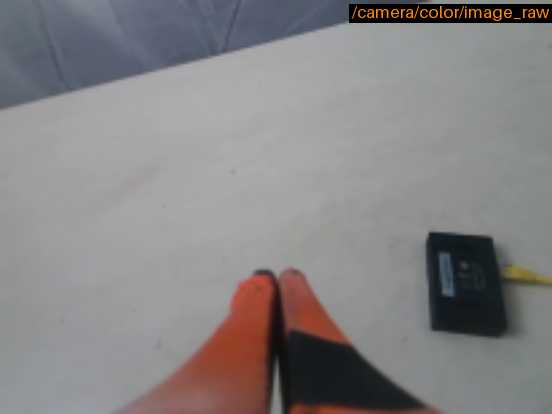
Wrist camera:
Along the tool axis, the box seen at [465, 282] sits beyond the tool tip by 20 cm.
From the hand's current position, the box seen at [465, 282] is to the right.
